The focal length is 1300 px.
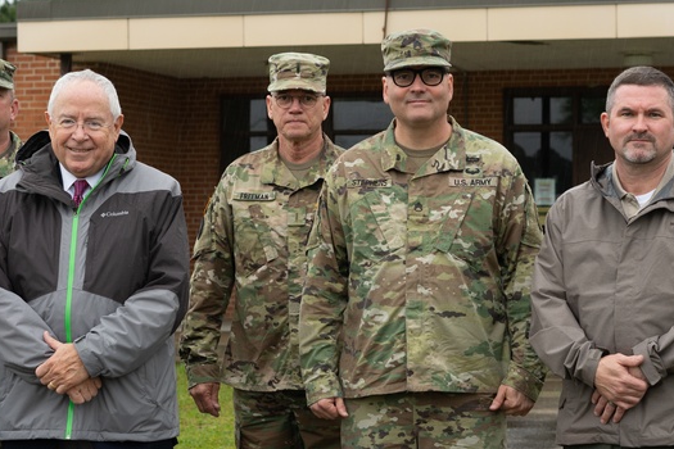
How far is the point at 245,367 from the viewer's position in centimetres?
498

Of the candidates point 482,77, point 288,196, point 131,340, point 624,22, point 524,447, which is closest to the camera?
point 131,340

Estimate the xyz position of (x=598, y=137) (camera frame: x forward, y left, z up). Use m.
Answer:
(15.37, -3.09, 1.02)

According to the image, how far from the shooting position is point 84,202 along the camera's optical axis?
4122 mm

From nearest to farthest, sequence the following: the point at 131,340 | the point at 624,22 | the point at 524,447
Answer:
the point at 131,340 < the point at 524,447 < the point at 624,22

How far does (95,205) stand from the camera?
4.12 meters

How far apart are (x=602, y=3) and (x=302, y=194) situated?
764cm

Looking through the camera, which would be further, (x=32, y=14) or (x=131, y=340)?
(x=32, y=14)

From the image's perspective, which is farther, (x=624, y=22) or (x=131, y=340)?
(x=624, y=22)

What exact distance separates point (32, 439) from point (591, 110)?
1215 cm

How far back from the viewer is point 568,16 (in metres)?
12.1

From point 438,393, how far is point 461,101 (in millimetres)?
11647

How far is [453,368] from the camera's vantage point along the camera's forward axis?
13.7ft

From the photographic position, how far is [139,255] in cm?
408

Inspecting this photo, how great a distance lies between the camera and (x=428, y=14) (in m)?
12.5

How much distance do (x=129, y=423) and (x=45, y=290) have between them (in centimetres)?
49

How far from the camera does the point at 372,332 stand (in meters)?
4.26

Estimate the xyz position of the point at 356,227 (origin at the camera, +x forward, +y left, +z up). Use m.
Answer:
(4.37, -0.06, -0.01)

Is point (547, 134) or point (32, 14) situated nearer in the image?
point (32, 14)

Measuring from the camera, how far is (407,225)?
430 cm

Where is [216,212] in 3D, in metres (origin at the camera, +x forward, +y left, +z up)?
(5.16, 0.48, 0.05)

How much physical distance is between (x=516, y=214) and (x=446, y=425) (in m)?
0.73

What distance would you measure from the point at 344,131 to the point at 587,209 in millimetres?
12012
